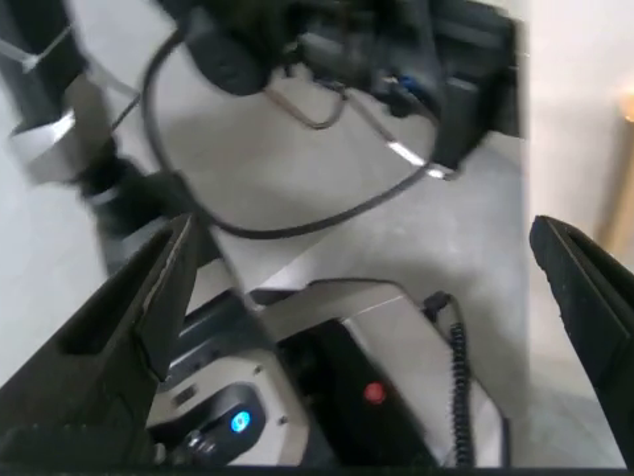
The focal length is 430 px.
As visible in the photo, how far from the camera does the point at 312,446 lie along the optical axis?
47.4 cm

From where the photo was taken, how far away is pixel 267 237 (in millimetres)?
961

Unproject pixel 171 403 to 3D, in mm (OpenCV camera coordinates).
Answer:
(-159, 181, 476)

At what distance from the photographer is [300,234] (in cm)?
99.9

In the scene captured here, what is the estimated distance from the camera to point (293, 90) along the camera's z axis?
0.801m

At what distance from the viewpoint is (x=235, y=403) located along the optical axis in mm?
485

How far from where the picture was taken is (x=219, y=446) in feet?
1.550

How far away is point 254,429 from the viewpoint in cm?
47.1

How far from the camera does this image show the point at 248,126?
2.641 feet

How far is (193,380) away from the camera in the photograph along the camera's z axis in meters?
0.492

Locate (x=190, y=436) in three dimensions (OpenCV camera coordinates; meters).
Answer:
(-0.138, 0.218, 0.476)
